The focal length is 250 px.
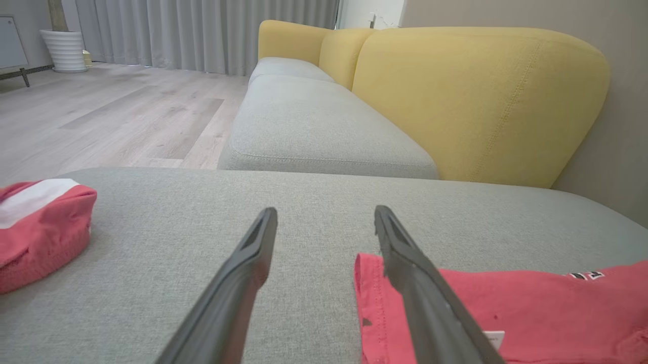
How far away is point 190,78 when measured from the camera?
9.020 ft

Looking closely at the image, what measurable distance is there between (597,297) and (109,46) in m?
4.368

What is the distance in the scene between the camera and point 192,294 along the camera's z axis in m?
0.195

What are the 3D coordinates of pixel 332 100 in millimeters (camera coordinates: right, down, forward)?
(32, -354, 942)

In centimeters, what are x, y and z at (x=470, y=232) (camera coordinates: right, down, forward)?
(18.6, 5.0, 31.0)

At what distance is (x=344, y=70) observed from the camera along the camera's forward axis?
64.28 inches

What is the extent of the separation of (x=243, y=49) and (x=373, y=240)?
144.35 inches

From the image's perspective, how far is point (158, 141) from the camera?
4.179 feet

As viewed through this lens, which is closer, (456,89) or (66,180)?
(66,180)

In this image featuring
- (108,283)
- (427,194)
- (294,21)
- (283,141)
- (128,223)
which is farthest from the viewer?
(294,21)

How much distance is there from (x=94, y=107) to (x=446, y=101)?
209.6 centimetres

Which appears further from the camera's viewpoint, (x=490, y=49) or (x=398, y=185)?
(x=490, y=49)

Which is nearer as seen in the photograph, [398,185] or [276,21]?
[398,185]

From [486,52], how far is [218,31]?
134.15 inches

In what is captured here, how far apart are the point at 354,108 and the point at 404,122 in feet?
0.641

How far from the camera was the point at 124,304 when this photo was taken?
18.2 centimetres

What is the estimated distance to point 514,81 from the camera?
52.6 cm

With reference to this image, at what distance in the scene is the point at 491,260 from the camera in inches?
10.71

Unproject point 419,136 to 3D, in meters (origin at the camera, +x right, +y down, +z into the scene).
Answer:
(0.315, -0.187, 0.813)

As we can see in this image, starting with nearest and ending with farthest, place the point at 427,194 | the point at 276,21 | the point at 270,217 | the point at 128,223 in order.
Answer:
the point at 270,217, the point at 128,223, the point at 427,194, the point at 276,21

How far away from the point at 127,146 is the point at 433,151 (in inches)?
53.94

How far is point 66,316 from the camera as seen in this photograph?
0.168 meters

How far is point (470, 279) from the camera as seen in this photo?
22.4 cm
